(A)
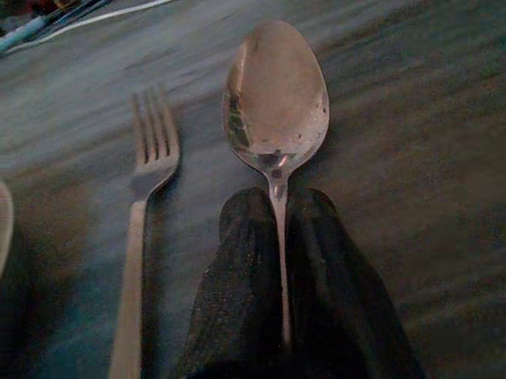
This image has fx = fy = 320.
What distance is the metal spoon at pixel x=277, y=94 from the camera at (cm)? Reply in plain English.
12.5 centimeters or so.
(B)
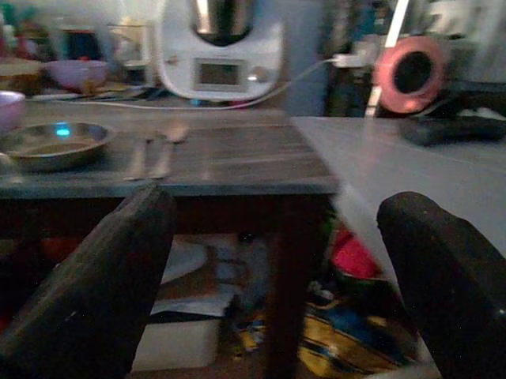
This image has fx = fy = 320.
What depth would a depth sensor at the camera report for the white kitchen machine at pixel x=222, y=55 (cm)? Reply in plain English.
76.4 centimeters.
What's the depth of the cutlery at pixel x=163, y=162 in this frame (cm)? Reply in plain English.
Estimated at 44.7 centimeters.
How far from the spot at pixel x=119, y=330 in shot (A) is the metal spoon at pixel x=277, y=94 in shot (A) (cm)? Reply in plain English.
I'd say 9.8 centimeters.
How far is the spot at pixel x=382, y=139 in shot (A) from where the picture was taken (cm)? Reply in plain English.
It's 11.2 centimeters away.
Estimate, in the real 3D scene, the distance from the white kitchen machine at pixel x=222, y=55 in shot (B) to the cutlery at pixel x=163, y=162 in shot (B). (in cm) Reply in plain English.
Straight line: 42.5 centimeters.
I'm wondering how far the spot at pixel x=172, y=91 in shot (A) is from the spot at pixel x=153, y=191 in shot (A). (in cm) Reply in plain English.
Roughly 7.7 centimeters in a straight line.
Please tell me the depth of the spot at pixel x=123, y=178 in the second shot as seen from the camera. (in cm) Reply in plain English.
The spot at pixel x=123, y=178 in the second shot sits about 40.1 centimeters away.
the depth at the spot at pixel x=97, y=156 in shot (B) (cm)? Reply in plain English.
It's 44.5 centimeters away.
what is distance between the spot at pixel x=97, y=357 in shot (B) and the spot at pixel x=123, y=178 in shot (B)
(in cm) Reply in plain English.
Close to 36.7 centimeters.
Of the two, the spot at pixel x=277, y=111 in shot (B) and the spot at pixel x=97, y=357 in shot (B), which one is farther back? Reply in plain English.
the spot at pixel x=277, y=111 in shot (B)
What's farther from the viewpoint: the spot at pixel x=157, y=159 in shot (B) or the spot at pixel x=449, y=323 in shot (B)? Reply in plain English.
the spot at pixel x=157, y=159 in shot (B)
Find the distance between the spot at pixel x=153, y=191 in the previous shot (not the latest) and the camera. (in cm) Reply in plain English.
I'd say 13.0 centimeters.
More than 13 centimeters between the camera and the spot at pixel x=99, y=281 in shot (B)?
No.
